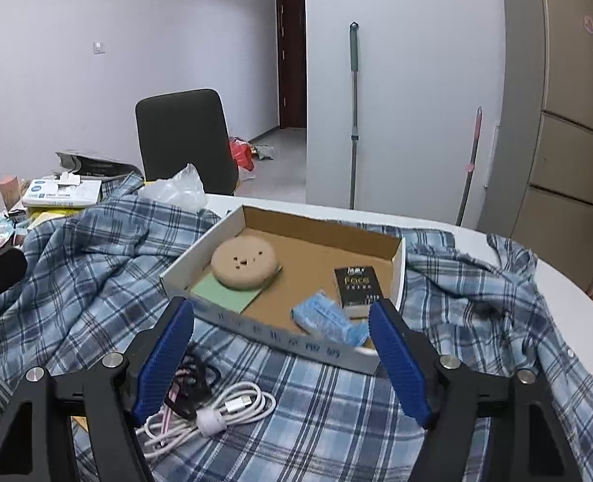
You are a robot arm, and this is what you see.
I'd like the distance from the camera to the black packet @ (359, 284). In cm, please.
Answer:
32.4 cm
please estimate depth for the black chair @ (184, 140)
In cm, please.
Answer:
104.6 cm
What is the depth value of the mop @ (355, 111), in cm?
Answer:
126.3 cm
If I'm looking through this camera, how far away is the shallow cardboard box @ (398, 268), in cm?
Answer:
33.8 cm
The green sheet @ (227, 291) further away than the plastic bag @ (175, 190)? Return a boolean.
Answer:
False
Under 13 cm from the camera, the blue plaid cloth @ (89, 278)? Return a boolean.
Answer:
False
